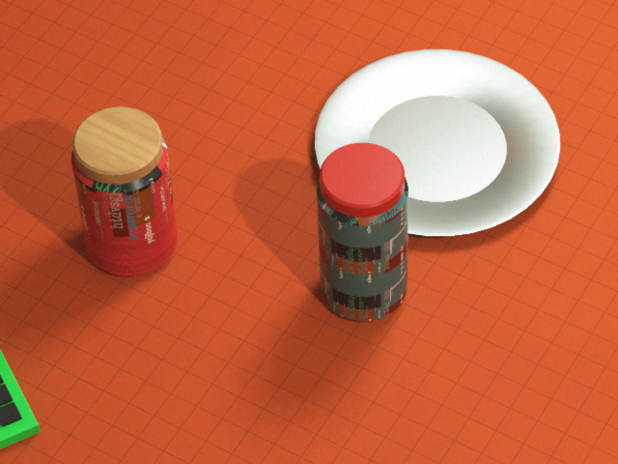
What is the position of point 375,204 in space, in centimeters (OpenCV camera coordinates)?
(4.9, -2.1, 163.7)

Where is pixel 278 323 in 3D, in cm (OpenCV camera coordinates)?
(-2.4, 7.3, 175.3)

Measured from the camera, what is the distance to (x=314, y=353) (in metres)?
1.734

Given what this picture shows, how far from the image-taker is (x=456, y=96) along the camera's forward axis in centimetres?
189.0

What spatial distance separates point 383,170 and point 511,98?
10.25 inches

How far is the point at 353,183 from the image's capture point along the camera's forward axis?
164.9 centimetres

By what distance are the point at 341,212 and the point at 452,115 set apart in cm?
26.4

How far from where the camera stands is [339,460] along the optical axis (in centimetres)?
167.3

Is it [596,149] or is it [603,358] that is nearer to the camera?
[603,358]

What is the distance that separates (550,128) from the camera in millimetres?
1853

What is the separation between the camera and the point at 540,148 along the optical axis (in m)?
1.842

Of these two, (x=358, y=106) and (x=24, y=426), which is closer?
(x=24, y=426)

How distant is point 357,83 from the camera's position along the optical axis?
1.891 m

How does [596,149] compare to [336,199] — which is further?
[596,149]

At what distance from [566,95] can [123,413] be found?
0.486 metres

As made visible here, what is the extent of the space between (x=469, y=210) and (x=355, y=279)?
15.0 cm

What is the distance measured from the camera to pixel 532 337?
1738 mm
